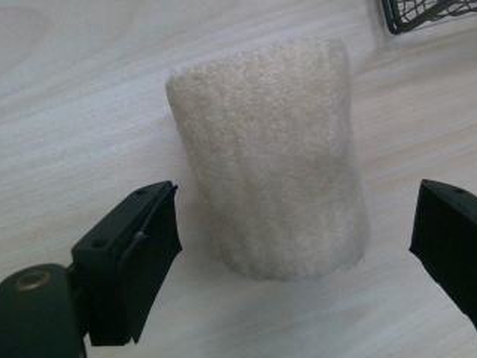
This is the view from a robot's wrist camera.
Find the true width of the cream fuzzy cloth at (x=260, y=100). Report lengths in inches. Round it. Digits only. 2
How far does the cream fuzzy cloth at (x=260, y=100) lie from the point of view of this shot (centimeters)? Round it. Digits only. 9
